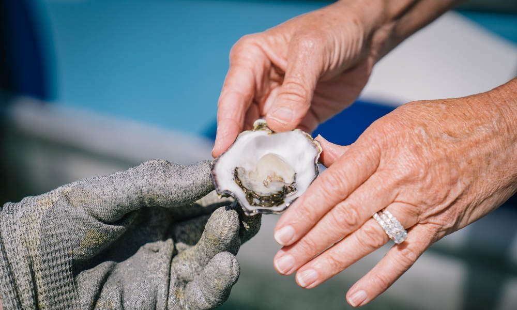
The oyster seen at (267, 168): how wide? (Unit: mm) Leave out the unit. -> 66
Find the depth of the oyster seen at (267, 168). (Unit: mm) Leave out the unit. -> 242
